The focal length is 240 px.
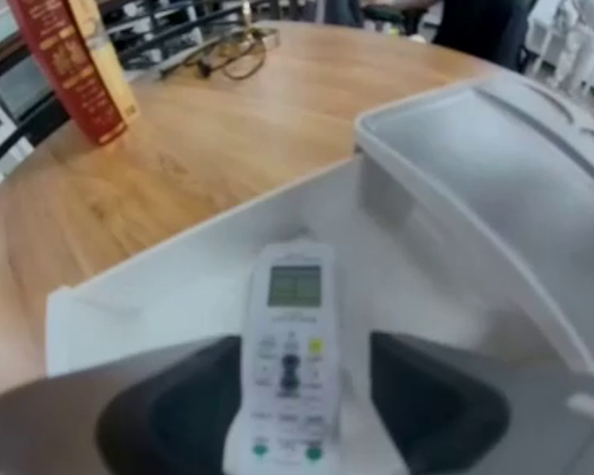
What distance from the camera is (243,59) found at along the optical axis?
1.412 feet

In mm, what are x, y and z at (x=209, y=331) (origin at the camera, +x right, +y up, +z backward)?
(-59, -64, -156)

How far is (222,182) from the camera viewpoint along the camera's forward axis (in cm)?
23.6

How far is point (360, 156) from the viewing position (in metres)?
0.14

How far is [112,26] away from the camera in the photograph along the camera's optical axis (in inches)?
79.15

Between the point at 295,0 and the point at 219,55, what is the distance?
1116 mm

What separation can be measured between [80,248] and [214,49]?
0.54 m

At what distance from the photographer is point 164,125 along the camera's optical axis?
12.17 inches

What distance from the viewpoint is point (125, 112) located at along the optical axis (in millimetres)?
307

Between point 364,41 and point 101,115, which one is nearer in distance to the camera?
point 101,115

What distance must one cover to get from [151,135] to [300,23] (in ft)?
2.07

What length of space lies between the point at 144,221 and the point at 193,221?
0.06 meters

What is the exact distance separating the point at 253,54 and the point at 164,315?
526 mm

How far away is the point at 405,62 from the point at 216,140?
40.1cm

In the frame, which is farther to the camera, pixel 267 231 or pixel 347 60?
pixel 347 60

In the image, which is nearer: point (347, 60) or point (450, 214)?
point (450, 214)

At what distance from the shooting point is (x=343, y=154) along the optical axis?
9.68 inches

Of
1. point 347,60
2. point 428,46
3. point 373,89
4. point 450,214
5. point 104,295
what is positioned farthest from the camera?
point 428,46

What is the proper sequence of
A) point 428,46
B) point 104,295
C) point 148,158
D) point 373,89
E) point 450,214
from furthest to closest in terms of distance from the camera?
point 428,46
point 373,89
point 148,158
point 104,295
point 450,214

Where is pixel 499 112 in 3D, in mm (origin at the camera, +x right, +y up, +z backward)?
(166, 100, -149)

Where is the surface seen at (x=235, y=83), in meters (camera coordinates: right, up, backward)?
(-0.106, 0.260, -0.362)

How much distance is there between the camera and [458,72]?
366 mm

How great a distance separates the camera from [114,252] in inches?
7.97
